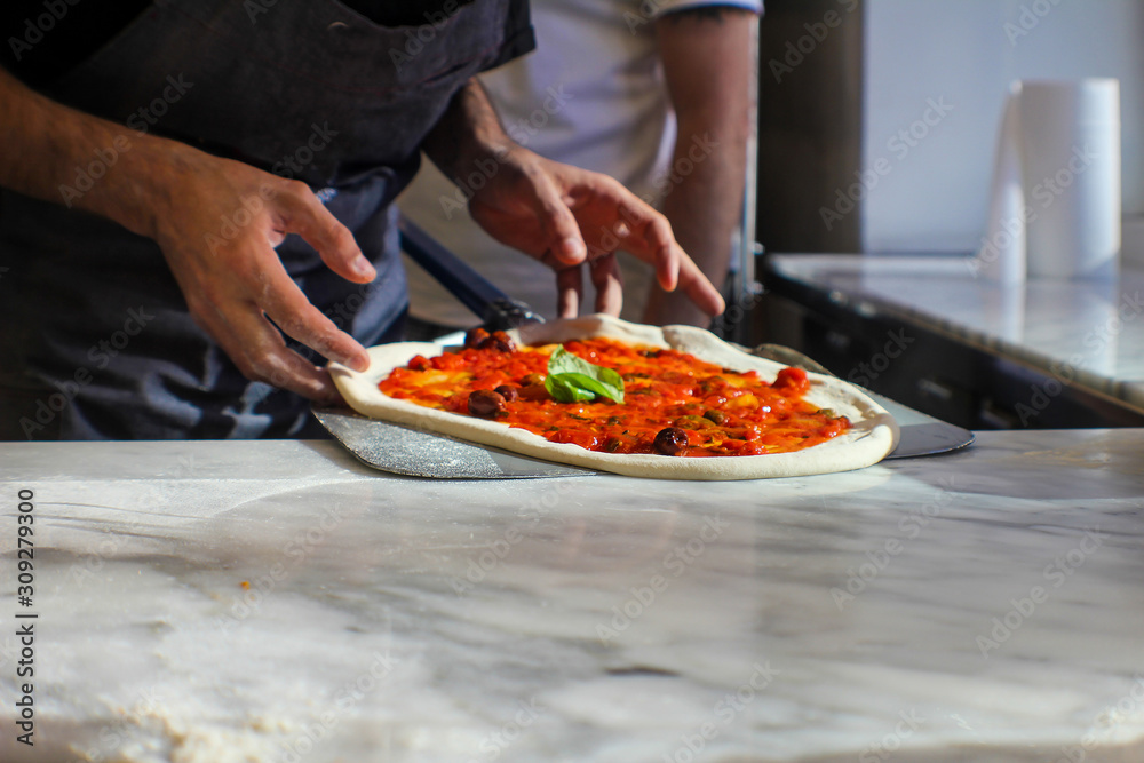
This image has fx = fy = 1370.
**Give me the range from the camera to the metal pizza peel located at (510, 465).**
About 0.769 meters from the camera.

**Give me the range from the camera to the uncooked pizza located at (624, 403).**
About 0.878 meters from the camera.

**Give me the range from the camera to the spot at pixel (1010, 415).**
About 1.039 meters from the camera.

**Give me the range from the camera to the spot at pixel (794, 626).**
About 0.571 meters from the camera.

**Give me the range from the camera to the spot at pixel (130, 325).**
About 1.010 meters from the camera.

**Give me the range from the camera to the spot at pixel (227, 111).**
About 1.015 meters from the camera.

